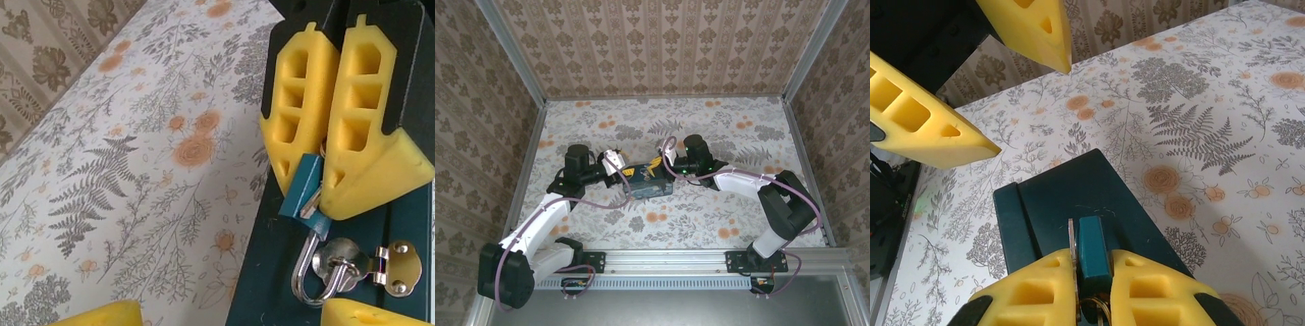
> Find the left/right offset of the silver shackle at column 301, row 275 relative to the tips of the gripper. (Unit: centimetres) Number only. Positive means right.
2.9
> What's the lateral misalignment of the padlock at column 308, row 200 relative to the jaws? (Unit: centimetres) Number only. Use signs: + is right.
2.7
